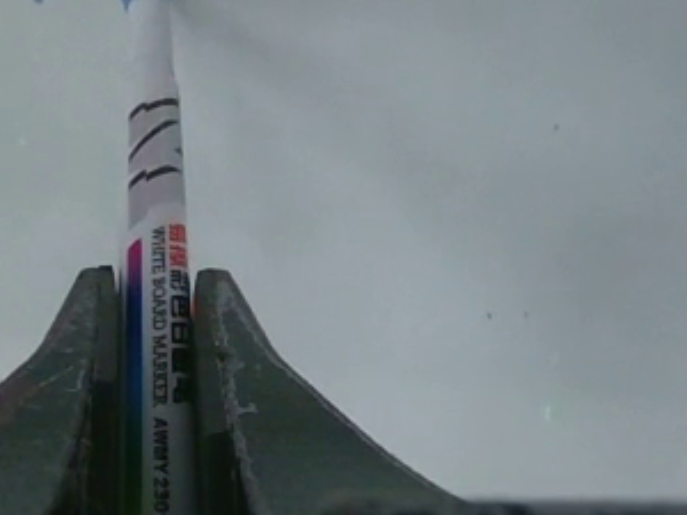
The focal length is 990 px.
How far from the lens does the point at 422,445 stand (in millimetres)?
322

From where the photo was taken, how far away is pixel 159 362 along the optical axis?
111 millimetres

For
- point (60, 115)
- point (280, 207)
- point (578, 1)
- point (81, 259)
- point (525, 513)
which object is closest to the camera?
point (525, 513)

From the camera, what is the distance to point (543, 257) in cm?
24.6

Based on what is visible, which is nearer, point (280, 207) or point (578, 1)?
point (578, 1)

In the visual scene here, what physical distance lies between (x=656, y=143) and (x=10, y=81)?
0.138 meters

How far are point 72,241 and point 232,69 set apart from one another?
77 millimetres

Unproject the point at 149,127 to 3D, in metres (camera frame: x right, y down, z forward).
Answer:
(-0.031, -0.021, 0.155)

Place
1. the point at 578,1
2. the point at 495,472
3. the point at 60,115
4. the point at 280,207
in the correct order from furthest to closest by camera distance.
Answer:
the point at 495,472
the point at 280,207
the point at 60,115
the point at 578,1

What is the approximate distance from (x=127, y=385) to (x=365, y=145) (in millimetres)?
131

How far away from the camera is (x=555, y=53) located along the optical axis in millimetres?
196

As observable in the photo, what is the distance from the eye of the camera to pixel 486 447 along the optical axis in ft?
1.049

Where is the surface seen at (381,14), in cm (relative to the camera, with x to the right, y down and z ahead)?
(0.7, -4.7, 19.0)

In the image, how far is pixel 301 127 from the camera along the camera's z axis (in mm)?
215

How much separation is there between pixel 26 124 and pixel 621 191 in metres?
0.134

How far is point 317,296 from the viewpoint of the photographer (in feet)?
0.869

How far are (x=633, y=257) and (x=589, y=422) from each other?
0.076m

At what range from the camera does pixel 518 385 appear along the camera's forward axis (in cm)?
29.0

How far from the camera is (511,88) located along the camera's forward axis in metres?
0.204

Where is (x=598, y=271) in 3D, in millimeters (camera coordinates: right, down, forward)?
(60, 2, 248)

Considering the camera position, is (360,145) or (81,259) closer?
(360,145)

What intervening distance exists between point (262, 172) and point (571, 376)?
111mm

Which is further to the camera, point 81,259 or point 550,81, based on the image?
point 81,259
